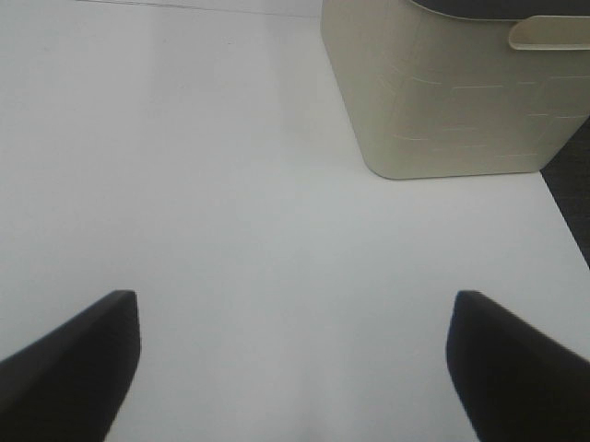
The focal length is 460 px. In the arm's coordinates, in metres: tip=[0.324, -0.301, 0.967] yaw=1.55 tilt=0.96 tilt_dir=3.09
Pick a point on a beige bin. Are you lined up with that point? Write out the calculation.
Beige bin: at (452, 92)
Going straight down, the gripper lands: below the image
Offset right in the image ≈ 0.143 m
Offset up in the image ≈ 0.250 m
Image right, in the arm's axes = (cos(yaw), sin(yaw)) = (cos(1.55), sin(1.55)) = (0.021, 1.000)
Image up, in the arm's axes = (-sin(yaw), cos(yaw)) = (-1.000, 0.021)
Move = offset right · image right + offset up · image up = 0.143 · (0.021, 1.000) + 0.250 · (-1.000, 0.021) = (-0.247, 0.148) m
New position = tip + move = (0.324, -0.301) + (-0.247, 0.148) = (0.077, -0.153) m
Length of the move = √((-0.247)² + 0.148²) = 0.288 m
Lined up (within 0.02 m)? 0.288 ≥ 0.02, so no
